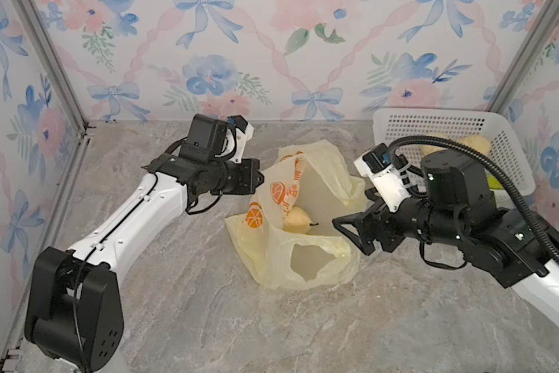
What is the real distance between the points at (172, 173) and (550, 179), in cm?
91.0
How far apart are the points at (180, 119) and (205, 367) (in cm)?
70.5
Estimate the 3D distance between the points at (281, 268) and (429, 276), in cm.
38.0
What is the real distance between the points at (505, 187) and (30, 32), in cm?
102.6
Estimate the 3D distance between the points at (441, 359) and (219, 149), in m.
0.604
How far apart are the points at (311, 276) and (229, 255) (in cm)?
25.3
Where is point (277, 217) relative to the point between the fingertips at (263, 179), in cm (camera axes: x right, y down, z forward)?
3.0, 8.0, 3.0
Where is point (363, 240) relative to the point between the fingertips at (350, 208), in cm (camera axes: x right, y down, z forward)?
-0.1, 3.8, -9.3
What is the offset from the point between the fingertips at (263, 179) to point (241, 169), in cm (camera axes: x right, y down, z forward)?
-4.1, -2.2, -9.1
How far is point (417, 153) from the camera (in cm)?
116.4
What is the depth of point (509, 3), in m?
0.990
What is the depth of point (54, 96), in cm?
114.6
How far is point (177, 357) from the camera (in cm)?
83.6
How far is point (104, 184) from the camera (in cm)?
110.5
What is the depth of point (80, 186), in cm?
111.3
